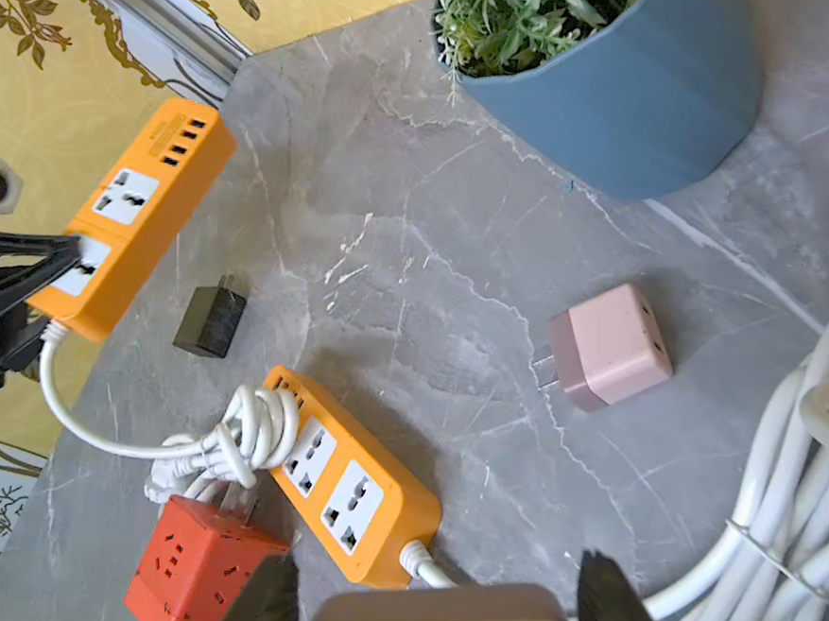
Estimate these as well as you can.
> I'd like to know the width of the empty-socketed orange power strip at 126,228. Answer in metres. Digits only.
0.056
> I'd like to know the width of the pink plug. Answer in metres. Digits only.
0.048
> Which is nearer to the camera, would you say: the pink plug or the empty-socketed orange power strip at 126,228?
pink plug
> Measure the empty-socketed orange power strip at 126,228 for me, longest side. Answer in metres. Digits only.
0.147
